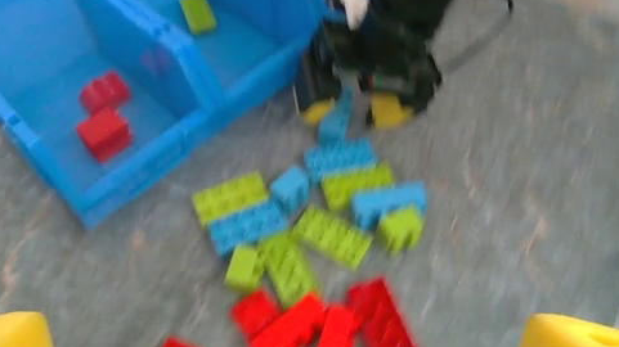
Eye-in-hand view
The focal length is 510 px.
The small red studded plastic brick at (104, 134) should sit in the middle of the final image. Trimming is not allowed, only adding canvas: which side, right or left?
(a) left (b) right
(a) left
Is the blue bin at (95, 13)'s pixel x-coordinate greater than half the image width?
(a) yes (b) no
(b) no
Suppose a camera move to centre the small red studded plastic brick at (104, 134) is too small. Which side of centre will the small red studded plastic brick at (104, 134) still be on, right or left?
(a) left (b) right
(a) left
